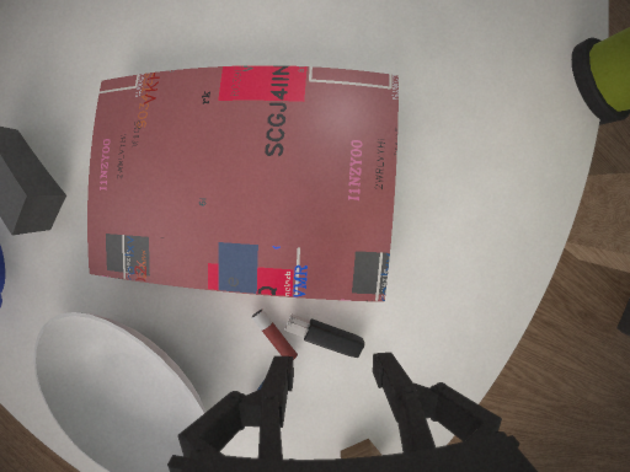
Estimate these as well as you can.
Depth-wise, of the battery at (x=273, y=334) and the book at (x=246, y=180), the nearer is the book.
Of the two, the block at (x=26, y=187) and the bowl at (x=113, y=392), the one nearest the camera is the block.
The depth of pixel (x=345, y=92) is 0.180 m.
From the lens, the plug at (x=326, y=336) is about 0.210 m away.
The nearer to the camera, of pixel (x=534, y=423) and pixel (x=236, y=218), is pixel (x=236, y=218).
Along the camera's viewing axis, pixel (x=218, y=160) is 0.185 m out.
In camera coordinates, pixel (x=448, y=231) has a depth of 0.217 m.
